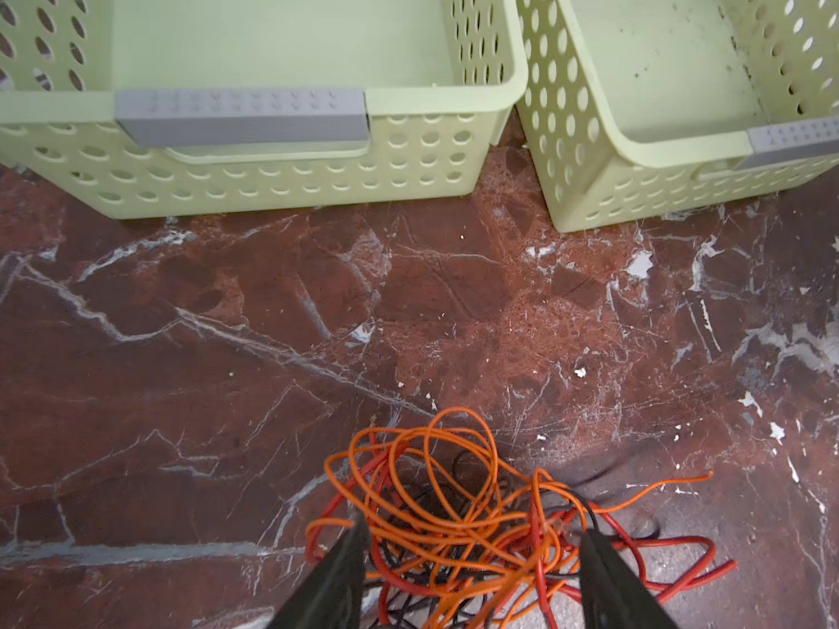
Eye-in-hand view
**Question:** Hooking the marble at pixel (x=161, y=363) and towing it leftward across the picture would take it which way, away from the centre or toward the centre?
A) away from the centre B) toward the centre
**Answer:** A

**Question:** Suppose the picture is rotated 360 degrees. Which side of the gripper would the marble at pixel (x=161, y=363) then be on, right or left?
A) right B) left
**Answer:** B

